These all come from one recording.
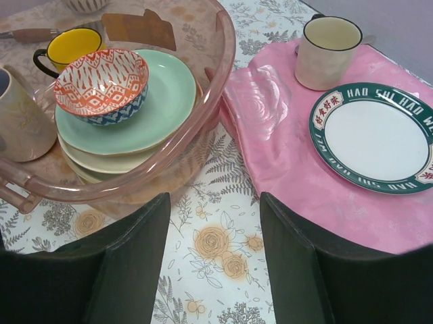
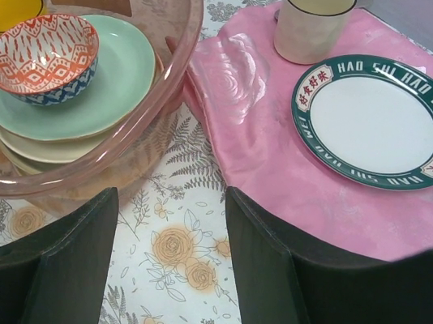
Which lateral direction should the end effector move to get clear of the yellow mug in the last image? right
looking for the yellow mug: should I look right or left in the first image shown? left
